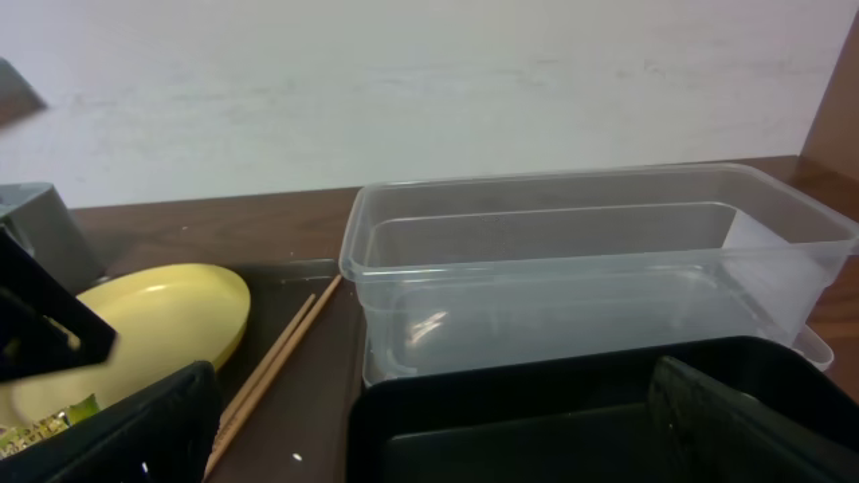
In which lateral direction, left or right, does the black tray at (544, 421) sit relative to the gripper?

right

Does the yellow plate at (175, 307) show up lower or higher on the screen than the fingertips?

higher

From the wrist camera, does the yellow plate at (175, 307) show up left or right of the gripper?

left

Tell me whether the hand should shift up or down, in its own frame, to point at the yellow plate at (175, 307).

down

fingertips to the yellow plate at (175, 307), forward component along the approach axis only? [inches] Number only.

10.3

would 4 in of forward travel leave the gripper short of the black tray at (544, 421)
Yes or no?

yes

